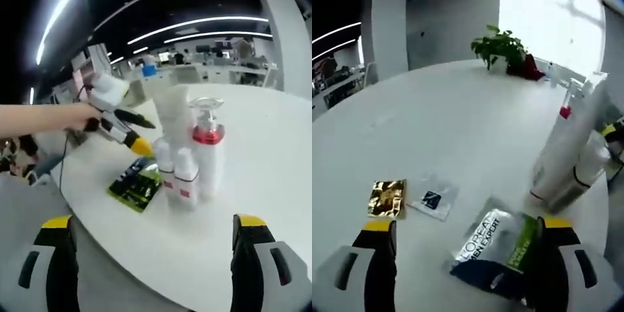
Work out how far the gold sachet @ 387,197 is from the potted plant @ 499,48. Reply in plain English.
The Euclidean distance from the gold sachet @ 387,197 to the potted plant @ 499,48 measures 89.9 centimetres.
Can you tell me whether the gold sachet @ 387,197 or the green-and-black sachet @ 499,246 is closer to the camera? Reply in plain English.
When the gold sachet @ 387,197 and the green-and-black sachet @ 499,246 are compared by distance to the camera, the closer is the green-and-black sachet.
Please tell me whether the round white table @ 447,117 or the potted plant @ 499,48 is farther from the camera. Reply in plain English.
Comparing how far the round white table @ 447,117 and the potted plant @ 499,48 are from the camera, the farther is the potted plant.
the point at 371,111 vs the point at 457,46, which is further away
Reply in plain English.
Between the point at 371,111 and the point at 457,46, the more distant from the lens is the point at 457,46.
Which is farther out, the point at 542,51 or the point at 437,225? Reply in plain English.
Of the point at 542,51 and the point at 437,225, the camera is farther from the point at 542,51.
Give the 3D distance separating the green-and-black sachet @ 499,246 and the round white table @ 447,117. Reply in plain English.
Measured in 3D, the distance from the green-and-black sachet @ 499,246 to the round white table @ 447,117 is 29.9 centimetres.
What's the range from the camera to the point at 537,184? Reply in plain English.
Along the camera's viewing axis, the point at 537,184 is 14.8 centimetres out.
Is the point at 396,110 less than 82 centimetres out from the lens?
Yes.
